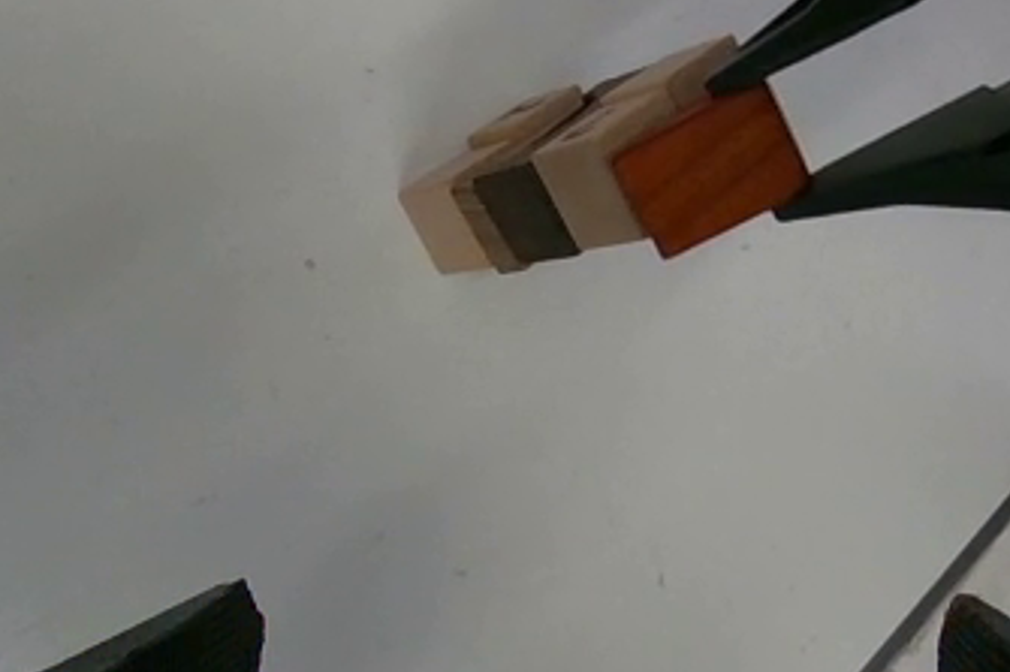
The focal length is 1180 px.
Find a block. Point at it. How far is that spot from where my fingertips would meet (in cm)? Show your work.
Where the fingertips would meet: pixel (591, 611), depth ≈ 14.9 cm
Block: pixel (725, 164), depth ≈ 28.7 cm
Forward = object depth - fingertip depth = 28.7 - 14.9 = 13.8 cm
Right of the fingertips ≈ 2.7 cm
Down from the fingertips ≈ -9.2 cm
Distance = sqrt(forward^2 + right^2 + down^2) = sqrt(13.8^2 + 2.7^2 + (-9.2)^2) = 16.8 cm
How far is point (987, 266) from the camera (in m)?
0.58
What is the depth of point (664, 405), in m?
0.45
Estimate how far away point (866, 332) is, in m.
0.52
